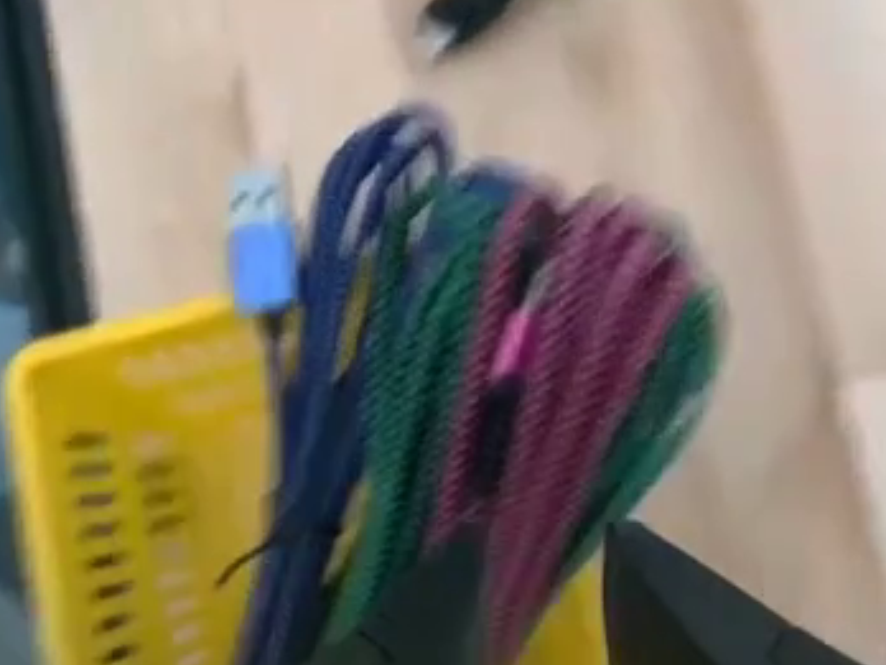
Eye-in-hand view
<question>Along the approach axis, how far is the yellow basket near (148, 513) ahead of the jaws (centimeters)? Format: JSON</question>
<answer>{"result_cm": 9.1}</answer>
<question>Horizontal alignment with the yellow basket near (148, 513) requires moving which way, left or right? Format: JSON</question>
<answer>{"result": "left"}</answer>
